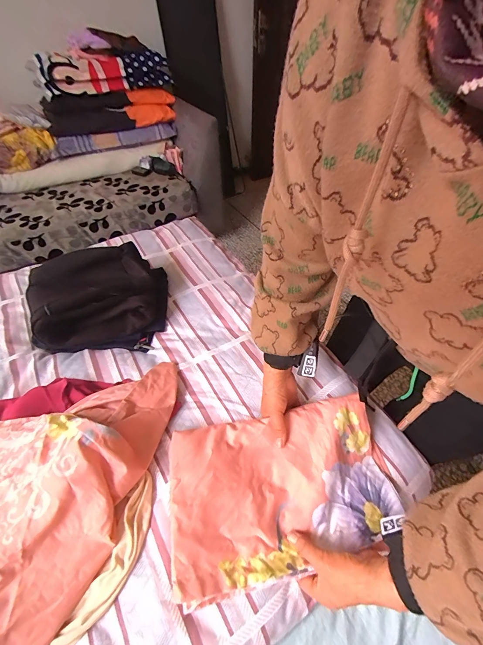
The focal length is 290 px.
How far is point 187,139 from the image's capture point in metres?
1.421

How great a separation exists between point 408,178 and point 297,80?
0.115m

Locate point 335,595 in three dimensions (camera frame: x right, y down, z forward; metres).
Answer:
(0.114, 0.329, 0.355)

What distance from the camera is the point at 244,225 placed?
1.916m

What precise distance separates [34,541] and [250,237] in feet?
5.665

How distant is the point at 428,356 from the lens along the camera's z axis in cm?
28.2

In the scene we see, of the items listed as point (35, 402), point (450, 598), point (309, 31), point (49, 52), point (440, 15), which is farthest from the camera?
point (49, 52)

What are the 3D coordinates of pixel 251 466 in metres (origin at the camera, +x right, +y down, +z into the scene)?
(0.016, 0.236, 0.484)

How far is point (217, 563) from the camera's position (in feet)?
1.286

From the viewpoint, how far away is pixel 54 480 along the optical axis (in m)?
0.424

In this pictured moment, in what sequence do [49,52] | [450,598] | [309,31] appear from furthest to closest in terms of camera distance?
[49,52] > [450,598] > [309,31]

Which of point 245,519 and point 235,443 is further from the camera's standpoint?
point 235,443

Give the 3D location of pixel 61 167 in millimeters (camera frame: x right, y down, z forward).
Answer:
(-888, -763, 1454)

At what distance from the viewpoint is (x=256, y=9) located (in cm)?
158.9

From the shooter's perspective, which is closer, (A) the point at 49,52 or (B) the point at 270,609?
(B) the point at 270,609

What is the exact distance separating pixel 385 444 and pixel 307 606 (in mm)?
269

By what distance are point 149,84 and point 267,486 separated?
1.767m

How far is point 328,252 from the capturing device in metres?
0.323

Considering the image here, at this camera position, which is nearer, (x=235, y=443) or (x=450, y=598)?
(x=450, y=598)

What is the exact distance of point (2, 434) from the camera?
489 mm

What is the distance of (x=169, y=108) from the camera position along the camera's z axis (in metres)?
1.513

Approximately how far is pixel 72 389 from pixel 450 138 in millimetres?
629

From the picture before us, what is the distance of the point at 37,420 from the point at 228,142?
6.498ft
